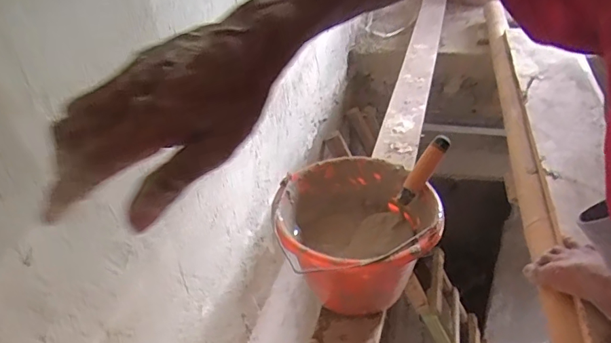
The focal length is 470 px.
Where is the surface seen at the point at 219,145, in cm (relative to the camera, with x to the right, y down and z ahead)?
(-5.2, -1.6, 28.2)

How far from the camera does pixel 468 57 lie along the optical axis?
5.932 feet

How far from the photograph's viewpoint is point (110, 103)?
0.880ft

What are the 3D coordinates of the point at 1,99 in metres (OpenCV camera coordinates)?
(-0.299, -0.071, 0.458)

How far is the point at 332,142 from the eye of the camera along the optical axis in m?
1.606

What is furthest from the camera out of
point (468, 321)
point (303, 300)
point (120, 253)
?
point (468, 321)

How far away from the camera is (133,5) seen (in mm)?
661

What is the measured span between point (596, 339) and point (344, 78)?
1288 mm

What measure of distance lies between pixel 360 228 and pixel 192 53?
0.532 meters

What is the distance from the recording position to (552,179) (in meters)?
0.890

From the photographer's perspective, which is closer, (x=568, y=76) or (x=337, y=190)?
(x=337, y=190)

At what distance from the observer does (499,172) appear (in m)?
2.761

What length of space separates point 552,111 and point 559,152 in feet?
0.594

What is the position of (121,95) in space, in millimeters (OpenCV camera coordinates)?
(-105, -43, 266)

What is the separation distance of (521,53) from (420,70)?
29.4 centimetres

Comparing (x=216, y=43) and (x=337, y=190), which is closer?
(x=216, y=43)

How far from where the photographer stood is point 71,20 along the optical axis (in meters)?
0.599

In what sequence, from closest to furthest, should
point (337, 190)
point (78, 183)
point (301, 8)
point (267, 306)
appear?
point (78, 183) → point (301, 8) → point (337, 190) → point (267, 306)

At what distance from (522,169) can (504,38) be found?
28.07 inches

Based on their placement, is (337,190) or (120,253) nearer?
(120,253)

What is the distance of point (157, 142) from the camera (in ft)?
0.854

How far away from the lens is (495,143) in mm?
2691

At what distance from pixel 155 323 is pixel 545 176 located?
762mm
